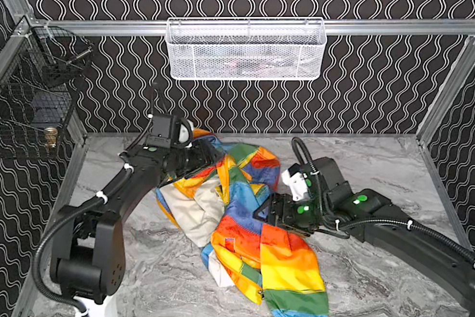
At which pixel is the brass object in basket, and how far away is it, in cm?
(51, 132), 82.0 cm
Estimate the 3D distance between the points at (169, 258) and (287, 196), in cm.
39.3
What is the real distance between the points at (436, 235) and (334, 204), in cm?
17.3
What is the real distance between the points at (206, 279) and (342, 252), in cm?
36.6
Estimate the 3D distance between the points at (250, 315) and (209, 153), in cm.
39.6
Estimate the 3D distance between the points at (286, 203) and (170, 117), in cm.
30.0
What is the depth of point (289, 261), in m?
0.896
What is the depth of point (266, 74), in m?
0.923
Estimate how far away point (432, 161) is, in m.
1.217
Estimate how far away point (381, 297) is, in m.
0.879
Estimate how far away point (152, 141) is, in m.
0.752
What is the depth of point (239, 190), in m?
0.943
